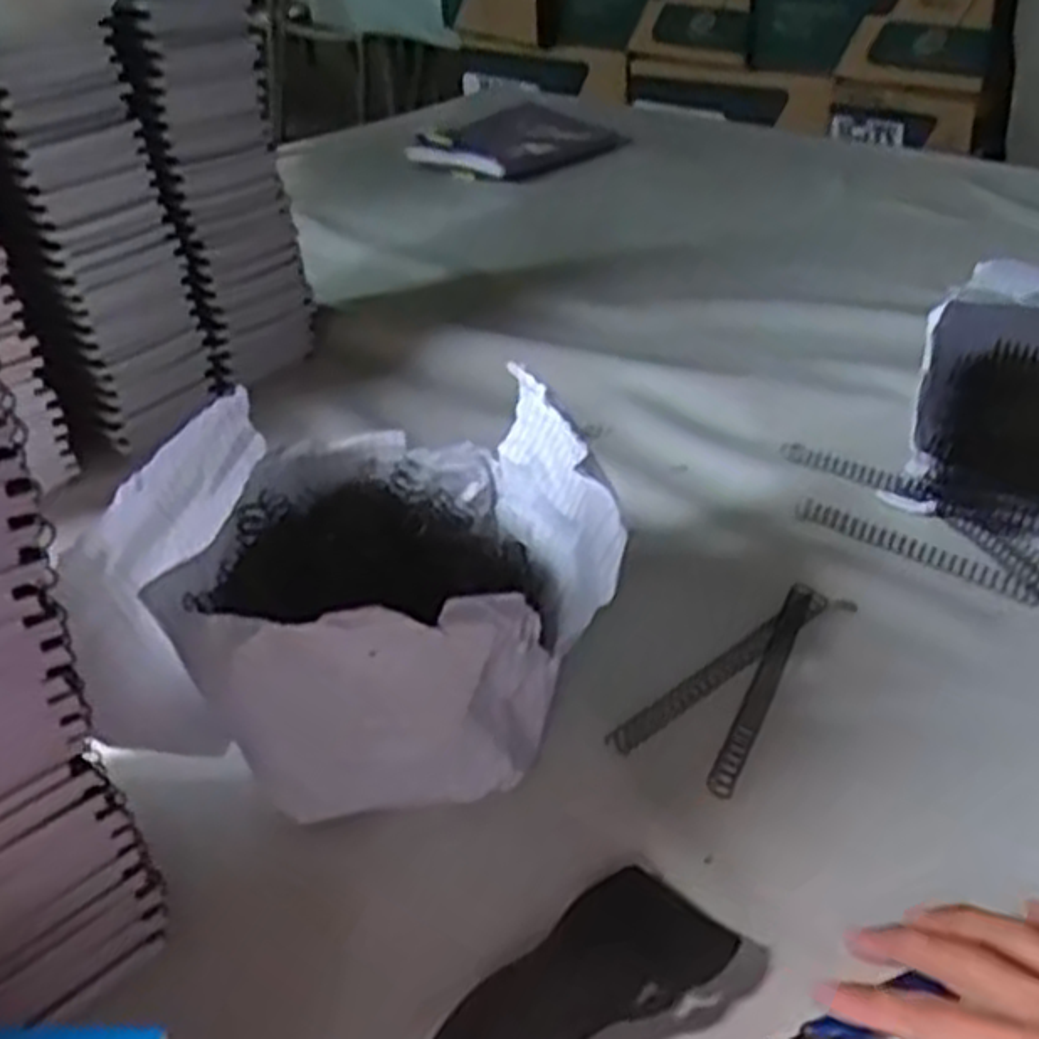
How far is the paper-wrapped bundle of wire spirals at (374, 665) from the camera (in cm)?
55.1
